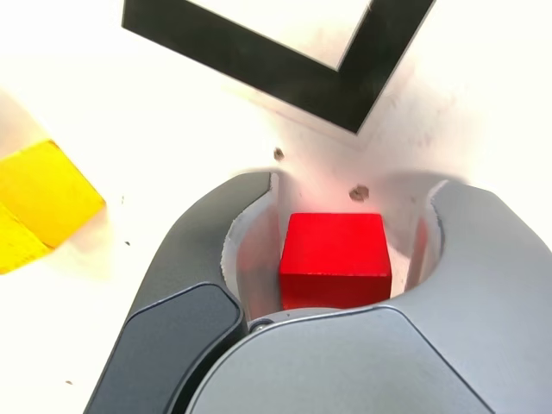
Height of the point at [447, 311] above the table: 3.4 in.
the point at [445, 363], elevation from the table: 3.8 in.
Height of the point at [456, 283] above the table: 3.1 in.
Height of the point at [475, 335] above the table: 3.5 in.
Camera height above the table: 5.1 in.
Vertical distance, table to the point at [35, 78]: 0.0 in.
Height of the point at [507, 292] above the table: 3.1 in.
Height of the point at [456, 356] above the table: 3.7 in.
